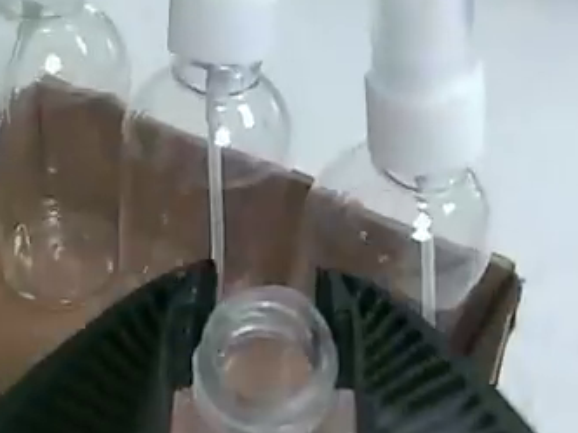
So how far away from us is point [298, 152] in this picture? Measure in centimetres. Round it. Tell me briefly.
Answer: Judging by eye, point [298, 152] is 34 centimetres from the camera.
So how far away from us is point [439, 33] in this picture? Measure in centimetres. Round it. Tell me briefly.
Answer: Judging by eye, point [439, 33] is 14 centimetres from the camera.
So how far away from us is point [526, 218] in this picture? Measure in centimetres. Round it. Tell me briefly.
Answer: Judging by eye, point [526, 218] is 32 centimetres from the camera.
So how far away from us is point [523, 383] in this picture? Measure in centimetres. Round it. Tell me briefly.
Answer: Judging by eye, point [523, 383] is 26 centimetres from the camera.
